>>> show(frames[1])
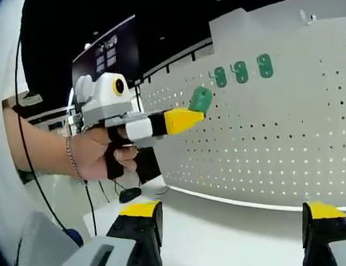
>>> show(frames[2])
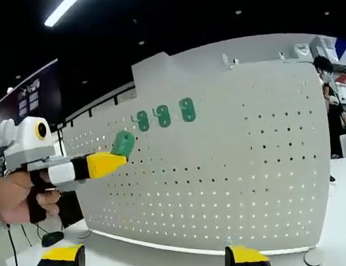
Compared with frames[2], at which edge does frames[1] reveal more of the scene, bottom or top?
Bottom
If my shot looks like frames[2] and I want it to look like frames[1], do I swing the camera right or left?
Left
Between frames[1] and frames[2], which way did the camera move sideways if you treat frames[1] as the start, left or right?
Right
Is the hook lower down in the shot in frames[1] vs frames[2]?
No
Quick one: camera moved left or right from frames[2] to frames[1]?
Left
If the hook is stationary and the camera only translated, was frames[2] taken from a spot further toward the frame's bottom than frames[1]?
No
